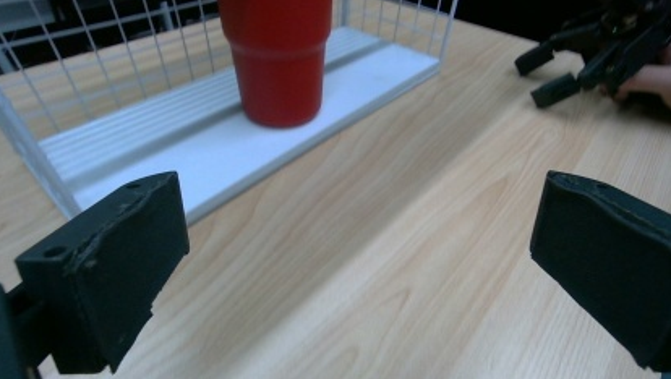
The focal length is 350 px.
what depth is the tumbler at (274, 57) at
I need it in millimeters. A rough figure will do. 250 millimeters.
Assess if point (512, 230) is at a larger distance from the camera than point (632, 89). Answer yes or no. No.
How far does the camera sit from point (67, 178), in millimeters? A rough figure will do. 244 millimeters.
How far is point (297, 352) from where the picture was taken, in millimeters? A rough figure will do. 180 millimeters.
